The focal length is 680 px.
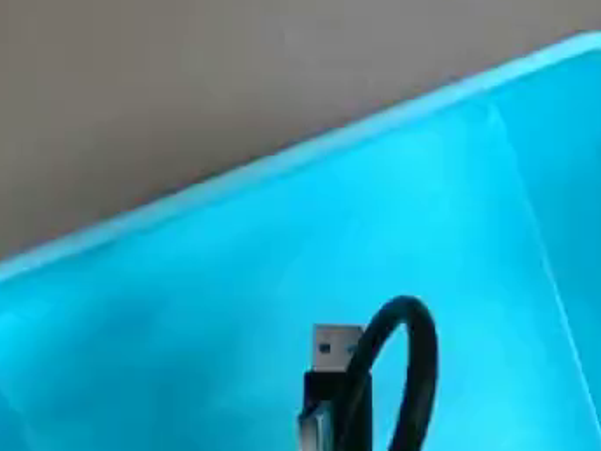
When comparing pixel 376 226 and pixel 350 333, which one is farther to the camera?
pixel 376 226

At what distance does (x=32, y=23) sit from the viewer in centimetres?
24.8

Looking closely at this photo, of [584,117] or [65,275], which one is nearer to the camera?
[584,117]

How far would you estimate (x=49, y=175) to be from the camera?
25.7 cm

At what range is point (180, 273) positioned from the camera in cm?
26.3

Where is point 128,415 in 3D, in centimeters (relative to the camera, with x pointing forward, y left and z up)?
(27.1, 6.7, -7.5)

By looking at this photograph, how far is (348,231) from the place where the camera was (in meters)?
0.260

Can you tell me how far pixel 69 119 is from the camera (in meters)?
0.253

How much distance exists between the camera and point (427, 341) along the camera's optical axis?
5.03 inches

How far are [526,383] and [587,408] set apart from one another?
30mm

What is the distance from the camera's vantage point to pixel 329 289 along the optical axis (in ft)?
0.864

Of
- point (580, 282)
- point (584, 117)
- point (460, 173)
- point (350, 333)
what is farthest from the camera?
point (460, 173)

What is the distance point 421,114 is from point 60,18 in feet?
0.477

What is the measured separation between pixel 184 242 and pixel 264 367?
0.058 meters

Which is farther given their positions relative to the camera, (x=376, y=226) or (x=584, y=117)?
(x=376, y=226)

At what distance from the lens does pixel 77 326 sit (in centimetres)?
26.6

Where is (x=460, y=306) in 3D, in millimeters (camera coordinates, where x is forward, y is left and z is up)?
(264, -64, -32)

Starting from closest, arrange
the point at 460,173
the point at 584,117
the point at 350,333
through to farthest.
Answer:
the point at 350,333, the point at 584,117, the point at 460,173

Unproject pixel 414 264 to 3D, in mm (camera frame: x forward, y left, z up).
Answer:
(262, -45, -16)

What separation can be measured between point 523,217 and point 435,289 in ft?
0.145

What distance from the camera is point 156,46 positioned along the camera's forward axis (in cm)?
24.9

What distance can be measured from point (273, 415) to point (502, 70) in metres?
0.168

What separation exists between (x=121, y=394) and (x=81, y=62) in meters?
0.125
